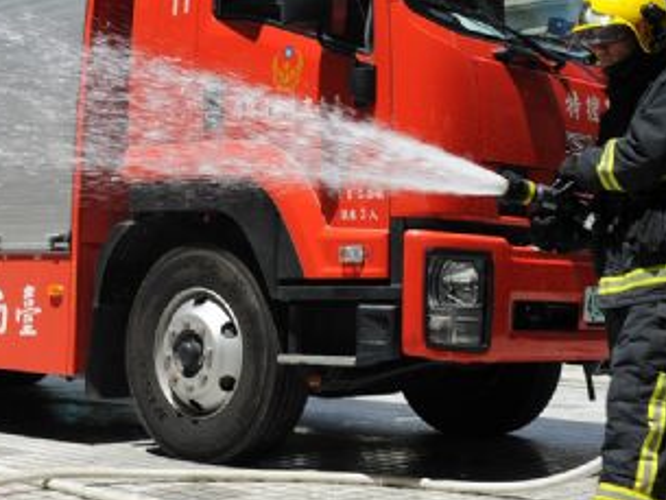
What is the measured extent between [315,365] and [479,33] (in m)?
1.62

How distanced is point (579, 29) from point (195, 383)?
2845 millimetres

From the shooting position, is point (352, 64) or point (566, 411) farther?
point (566, 411)

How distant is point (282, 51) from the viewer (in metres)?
6.20

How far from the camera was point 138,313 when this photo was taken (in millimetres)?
6806

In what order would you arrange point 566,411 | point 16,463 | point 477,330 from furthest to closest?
point 566,411, point 16,463, point 477,330

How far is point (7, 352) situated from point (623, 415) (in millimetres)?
4089

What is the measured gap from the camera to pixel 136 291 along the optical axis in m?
7.05

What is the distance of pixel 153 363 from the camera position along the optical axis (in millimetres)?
6768

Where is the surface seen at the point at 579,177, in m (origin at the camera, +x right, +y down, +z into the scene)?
(0.81, -0.24, 4.52)

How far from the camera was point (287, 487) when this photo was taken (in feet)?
20.0

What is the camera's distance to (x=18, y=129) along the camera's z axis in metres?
7.44

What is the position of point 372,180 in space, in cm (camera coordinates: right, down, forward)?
(17, -30, 588)

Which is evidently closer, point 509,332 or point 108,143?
point 509,332

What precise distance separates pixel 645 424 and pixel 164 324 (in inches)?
117

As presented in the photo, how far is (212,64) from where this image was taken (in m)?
6.51

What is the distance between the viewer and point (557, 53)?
6.20m

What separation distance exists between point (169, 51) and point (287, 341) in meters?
1.62

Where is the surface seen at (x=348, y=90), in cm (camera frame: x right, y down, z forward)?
(7, -70, 600)

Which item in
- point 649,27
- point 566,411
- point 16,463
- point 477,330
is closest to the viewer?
point 649,27

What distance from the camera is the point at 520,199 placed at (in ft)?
15.1

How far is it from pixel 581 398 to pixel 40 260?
565 cm

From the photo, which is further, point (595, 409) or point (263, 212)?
point (595, 409)
